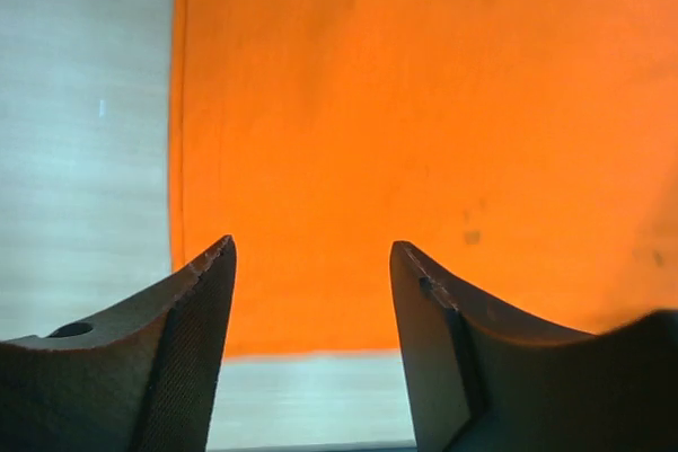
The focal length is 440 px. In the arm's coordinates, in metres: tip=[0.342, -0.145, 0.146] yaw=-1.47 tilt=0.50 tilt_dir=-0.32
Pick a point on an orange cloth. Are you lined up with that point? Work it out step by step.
Orange cloth: pixel (461, 88)
Going straight down, the gripper lands at: (270, 135)
Offset right in the picture ≈ 0.120 m
Offset up in the picture ≈ 0.024 m
Picture right, in the arm's axes = (cos(yaw), sin(yaw)) = (cos(-1.47), sin(-1.47)) = (0.101, -0.995)
Picture up, in the arm's axes = (-sin(yaw), cos(yaw)) = (0.995, 0.101)
Move = offset right · picture right + offset up · picture up = 0.120 · (0.101, -0.995) + 0.024 · (0.995, 0.101) = (0.036, -0.117) m
New position = tip + move = (0.342, -0.145) + (0.036, -0.117) = (0.378, -0.262) m
Distance to move = √(0.036² + (-0.117)²) = 0.122 m
Lined up (within 0.02 m)? 0.122 ≥ 0.02, so no
